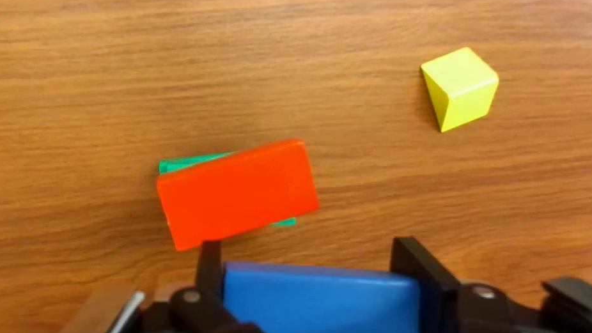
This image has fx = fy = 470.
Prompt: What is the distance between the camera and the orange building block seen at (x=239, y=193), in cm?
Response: Around 18.3 cm

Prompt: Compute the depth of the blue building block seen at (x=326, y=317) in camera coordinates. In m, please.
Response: Around 0.141 m

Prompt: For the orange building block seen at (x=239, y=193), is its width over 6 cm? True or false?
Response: False

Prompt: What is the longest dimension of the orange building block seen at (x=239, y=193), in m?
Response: Around 0.060 m

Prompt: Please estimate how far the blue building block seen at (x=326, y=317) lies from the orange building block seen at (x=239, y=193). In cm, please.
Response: Around 6.3 cm

